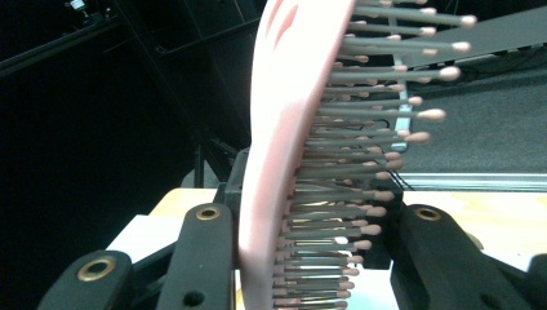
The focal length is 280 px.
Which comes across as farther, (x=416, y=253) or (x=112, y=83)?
(x=112, y=83)

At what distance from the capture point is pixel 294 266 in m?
0.080

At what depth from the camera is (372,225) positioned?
76 millimetres

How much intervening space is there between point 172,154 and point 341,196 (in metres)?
1.518

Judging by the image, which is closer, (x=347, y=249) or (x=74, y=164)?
(x=347, y=249)

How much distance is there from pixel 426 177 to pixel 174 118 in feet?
4.085

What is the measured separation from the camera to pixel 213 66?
1.390 metres

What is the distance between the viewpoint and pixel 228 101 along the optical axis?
1.497 m

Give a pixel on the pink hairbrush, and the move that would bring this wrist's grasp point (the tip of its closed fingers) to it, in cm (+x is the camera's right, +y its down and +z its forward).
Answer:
(284, 147), offset (-0.7, -0.8, -5.7)

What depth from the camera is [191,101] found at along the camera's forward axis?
1461mm

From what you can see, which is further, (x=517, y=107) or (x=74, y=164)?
(x=517, y=107)

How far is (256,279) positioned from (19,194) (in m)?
1.180

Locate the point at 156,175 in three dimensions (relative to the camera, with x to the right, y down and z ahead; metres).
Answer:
(-0.579, 0.102, 1.395)

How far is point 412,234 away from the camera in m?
0.066

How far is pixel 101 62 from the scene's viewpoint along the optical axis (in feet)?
3.821

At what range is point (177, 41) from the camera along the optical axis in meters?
1.403

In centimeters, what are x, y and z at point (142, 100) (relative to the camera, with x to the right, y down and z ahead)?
(-62.1, -26.0, 133.1)
